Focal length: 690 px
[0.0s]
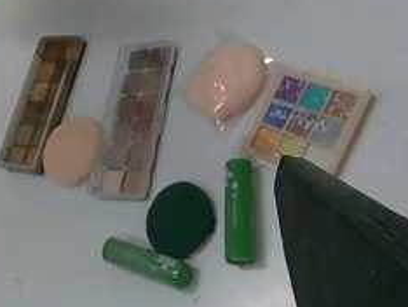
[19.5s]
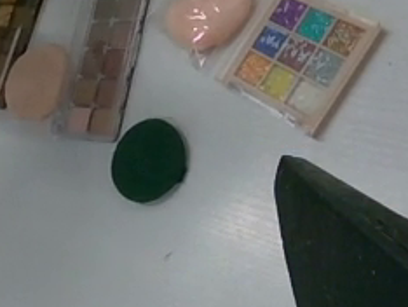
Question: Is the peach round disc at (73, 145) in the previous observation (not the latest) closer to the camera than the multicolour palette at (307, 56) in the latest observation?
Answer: No

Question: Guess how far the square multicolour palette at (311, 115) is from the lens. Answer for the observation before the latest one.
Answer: 44.4cm

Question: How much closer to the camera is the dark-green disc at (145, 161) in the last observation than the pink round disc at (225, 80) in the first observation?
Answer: 7.4cm

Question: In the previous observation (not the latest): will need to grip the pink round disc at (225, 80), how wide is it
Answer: 6.1cm

